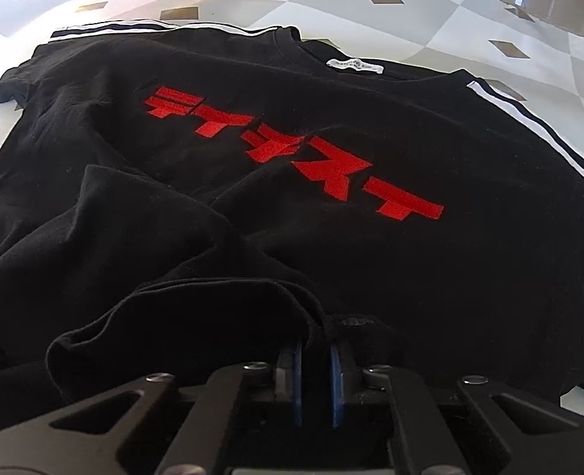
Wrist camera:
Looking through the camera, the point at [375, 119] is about 27.0cm away.
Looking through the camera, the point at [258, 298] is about 12.9cm away.
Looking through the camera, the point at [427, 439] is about 6.3cm away.
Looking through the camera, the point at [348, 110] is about 27.4cm away.
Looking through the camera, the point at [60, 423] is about 6.7cm away.
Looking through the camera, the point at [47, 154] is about 25.1cm away.
